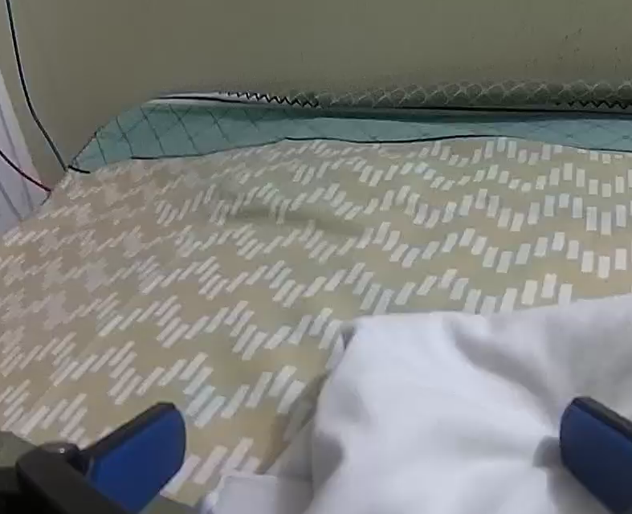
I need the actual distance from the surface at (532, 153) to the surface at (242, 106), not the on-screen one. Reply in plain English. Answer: The distance from the surface at (532, 153) to the surface at (242, 106) is 10.9 inches.
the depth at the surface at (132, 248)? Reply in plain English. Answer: Seen from the camera, the surface at (132, 248) lies at a depth of 13.6 inches.
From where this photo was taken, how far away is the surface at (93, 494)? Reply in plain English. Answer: From the viewpoint of this photo, the surface at (93, 494) is 3.2 inches away.
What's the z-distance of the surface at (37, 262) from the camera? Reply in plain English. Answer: The camera is separated from the surface at (37, 262) by 14.4 inches.
